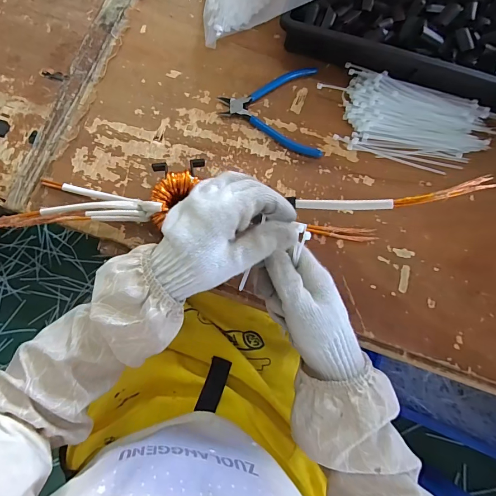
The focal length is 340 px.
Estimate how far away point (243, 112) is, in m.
0.452
